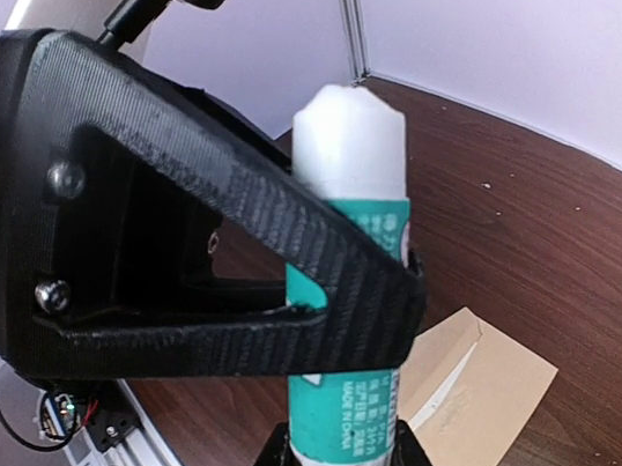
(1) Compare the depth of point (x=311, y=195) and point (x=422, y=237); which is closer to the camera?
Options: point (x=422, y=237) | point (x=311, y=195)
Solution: point (x=311, y=195)
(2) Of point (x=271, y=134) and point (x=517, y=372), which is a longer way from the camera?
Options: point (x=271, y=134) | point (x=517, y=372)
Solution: point (x=271, y=134)
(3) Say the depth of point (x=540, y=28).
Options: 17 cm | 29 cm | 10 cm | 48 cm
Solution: 48 cm
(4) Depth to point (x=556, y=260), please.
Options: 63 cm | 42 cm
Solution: 42 cm
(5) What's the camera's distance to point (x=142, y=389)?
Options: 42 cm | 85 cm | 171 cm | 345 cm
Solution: 42 cm
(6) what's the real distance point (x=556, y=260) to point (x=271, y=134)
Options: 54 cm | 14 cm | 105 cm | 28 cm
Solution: 54 cm
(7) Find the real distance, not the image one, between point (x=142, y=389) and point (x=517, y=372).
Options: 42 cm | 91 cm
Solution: 42 cm
